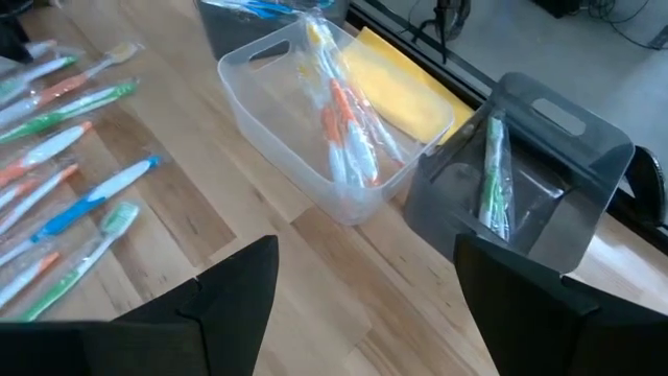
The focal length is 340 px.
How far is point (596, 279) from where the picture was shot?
324mm

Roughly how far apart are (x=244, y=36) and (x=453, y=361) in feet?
1.333

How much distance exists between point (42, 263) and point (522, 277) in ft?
1.133

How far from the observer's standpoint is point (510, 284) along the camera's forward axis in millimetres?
77

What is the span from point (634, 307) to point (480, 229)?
203mm

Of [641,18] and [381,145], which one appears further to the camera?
[641,18]

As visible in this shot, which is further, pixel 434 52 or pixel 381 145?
pixel 434 52

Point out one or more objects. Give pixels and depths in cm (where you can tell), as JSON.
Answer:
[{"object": "clear bin", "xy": [312, 124]}, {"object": "dark bin", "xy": [522, 188], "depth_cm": 36.7}, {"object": "yellow sheet", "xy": [397, 85], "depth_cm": 43.1}]

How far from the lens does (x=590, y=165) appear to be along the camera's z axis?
35.3 centimetres

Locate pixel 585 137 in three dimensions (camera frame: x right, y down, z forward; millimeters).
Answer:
(252, -52, 344)

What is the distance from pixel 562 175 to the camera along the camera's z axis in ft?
1.240

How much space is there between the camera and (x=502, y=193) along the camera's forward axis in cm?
34.0

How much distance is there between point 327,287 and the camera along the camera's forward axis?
29.0cm

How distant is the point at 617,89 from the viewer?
6.476ft

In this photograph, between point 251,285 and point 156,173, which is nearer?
point 251,285

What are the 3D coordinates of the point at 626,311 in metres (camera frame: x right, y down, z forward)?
(0.051, 0.022, 0.059)

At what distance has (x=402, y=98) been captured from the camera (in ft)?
1.381

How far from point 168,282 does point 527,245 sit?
33.1 cm
